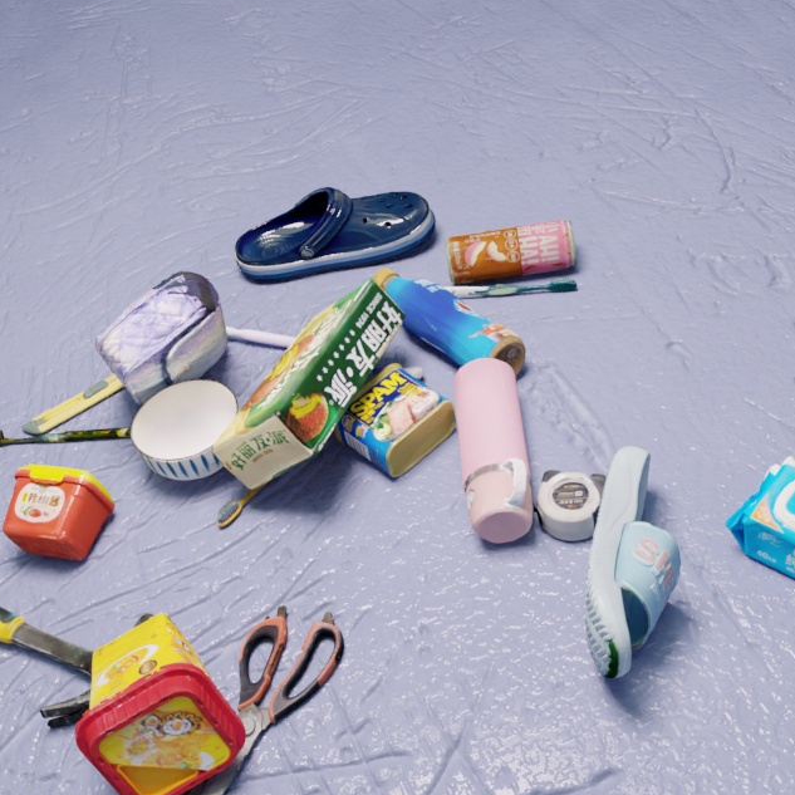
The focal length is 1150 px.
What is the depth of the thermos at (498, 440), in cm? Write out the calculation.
Edges: (479, 358), (506, 543)
Actual span across the line of sight ≈ 18.3 cm
Span in pixels = √((506 − 479)² + (543 − 358)²) = 187 px
Depth = focal length × actual span ÷ span in pixels = 1150 × 18.3 ÷ 187 = 112.5 cm
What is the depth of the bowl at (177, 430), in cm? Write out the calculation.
Edges: (132, 420), (233, 420)
Actual span across the line of sight ≈ 10.6 cm
Span in pixels = 233 − 132 = 101 px
Depth = focal length × actual span ÷ span in pixels = 1150 × 10.6 ÷ 101 = 120.7 cm
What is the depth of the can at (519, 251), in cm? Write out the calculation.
Edges: (449, 262), (575, 243)
Actual span across the line of sight ≈ 14.8 cm
Span in pixels = √((575 − 449)² + (262 − 243)²) = 127 px
Depth = focal length × actual span ÷ span in pixels = 1150 × 14.8 ÷ 127 = 134.0 cm
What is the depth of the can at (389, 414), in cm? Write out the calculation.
Edges: (423, 382), (365, 459)
Actual span across the line of sight ≈ 9.9 cm
Span in pixels = √((423 − 365)² + (459 − 382)²) = 96 px
Depth = focal length × actual span ÷ span in pixels = 1150 × 9.9 ÷ 96 = 118.6 cm
